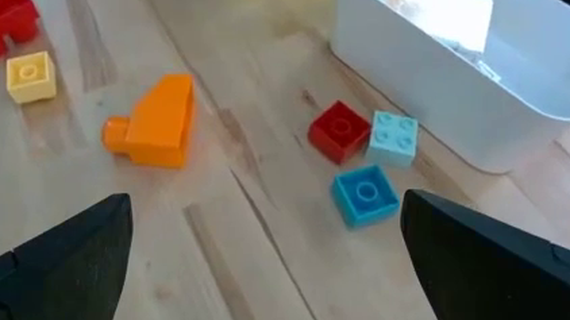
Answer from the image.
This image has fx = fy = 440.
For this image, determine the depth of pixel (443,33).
13.5 inches.
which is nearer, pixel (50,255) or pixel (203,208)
Pixel (50,255).
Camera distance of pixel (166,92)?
12.2 inches.
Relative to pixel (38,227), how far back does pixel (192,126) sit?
2.0 inches.
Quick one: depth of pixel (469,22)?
13.8 inches.
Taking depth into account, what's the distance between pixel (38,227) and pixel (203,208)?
4.4 inches.
